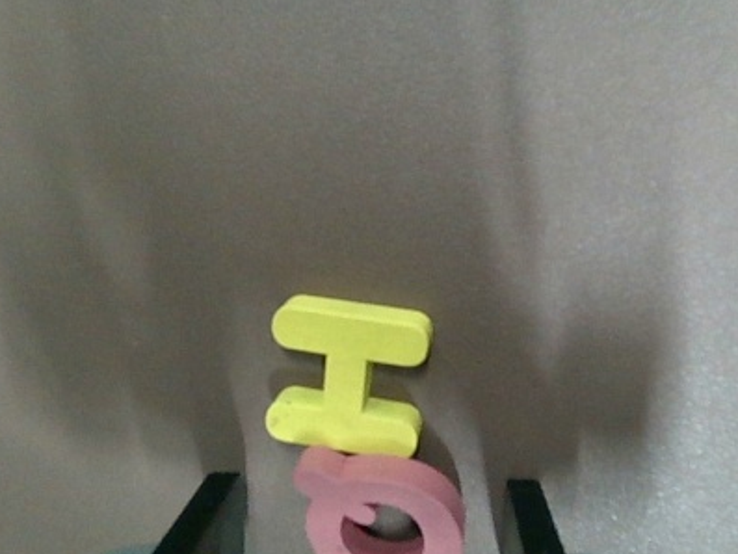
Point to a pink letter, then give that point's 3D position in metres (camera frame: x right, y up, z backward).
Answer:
[383, 517], at (0.003, -0.050, -0.151)

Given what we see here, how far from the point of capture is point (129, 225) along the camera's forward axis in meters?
0.154

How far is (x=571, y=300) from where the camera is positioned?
0.139 m

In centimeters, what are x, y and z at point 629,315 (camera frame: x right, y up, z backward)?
(5.1, -0.7, -13.8)

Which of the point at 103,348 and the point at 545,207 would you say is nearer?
the point at 545,207

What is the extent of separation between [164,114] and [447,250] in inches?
2.49

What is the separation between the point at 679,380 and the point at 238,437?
0.093m

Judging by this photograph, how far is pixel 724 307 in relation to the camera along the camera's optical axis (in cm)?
13.4

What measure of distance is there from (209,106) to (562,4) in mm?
71

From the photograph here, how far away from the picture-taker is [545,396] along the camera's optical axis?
0.144 m

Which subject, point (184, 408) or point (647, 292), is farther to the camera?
point (184, 408)

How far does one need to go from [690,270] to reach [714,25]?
1.78 inches

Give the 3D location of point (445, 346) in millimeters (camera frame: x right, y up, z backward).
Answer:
(16, -14, -146)

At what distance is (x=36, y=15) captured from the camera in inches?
5.84

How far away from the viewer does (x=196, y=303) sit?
6.10 inches

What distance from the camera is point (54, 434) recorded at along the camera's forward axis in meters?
0.169

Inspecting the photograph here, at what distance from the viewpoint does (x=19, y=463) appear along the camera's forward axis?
0.565ft
